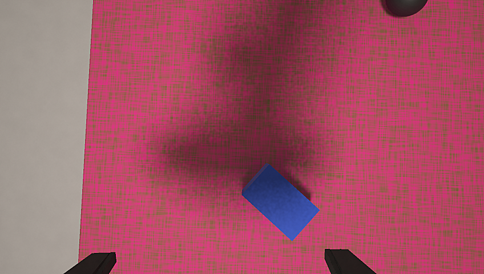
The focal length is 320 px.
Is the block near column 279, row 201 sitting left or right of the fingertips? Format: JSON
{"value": "right"}
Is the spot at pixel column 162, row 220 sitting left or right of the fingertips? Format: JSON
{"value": "left"}
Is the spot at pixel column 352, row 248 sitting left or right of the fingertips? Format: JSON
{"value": "right"}
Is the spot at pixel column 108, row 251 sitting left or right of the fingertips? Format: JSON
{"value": "left"}
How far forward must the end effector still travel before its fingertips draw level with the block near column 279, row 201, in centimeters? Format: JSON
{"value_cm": 14.1}
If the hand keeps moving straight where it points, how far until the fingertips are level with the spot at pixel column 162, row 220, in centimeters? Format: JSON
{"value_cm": 17.7}
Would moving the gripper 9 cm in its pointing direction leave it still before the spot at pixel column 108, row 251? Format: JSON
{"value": true}
